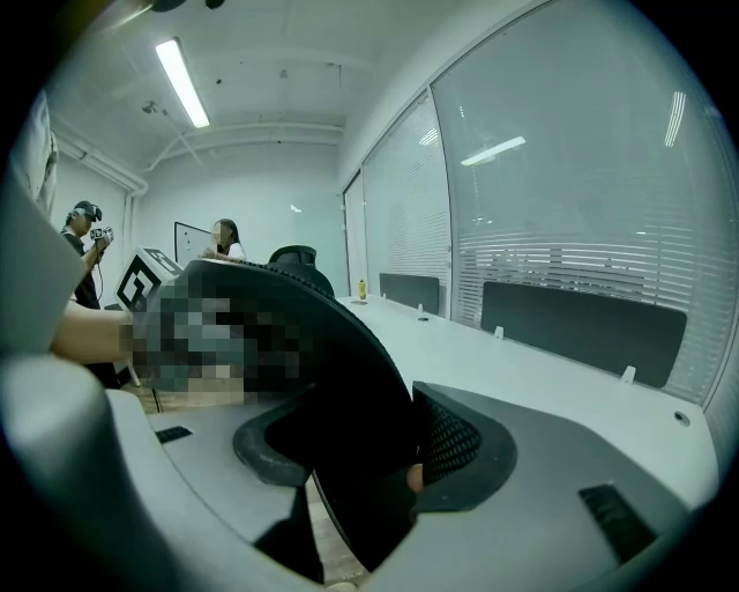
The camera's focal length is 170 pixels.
The estimated depth of pixel column 308, row 235 from the camera is 279 centimetres.
Measured from the camera, pixel column 491, row 352 is 60 centimetres away.
Seen from the camera, pixel column 386, row 193 lies at a depth of 151 centimetres.
Out of pixel column 286, row 204 and pixel column 352, row 176, the one further from the camera is pixel column 286, row 204.
The z-distance from the camera to pixel column 276, row 323 is 7 centimetres.
